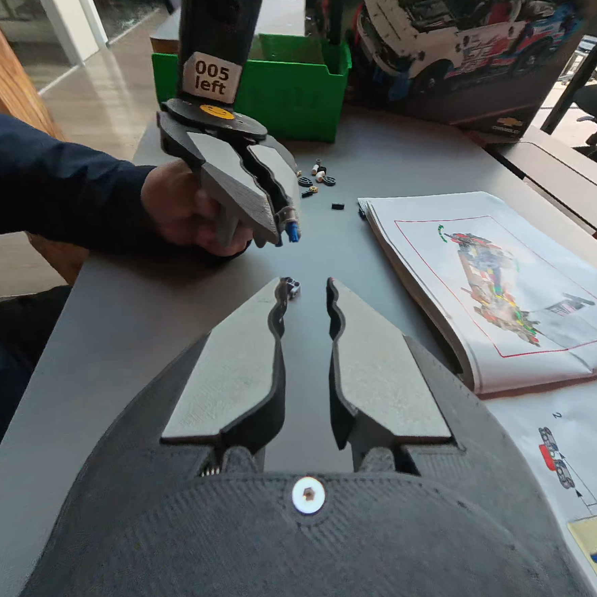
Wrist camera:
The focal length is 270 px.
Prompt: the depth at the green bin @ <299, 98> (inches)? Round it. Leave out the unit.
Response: 17

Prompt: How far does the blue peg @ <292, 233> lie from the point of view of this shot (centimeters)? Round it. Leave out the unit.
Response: 15

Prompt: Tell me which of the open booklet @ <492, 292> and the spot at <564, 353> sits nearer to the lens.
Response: spot at <564, 353>

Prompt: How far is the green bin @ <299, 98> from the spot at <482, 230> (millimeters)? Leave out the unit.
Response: 327

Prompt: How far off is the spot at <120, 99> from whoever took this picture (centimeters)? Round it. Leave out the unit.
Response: 274

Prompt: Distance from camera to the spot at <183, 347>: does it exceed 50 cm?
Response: No

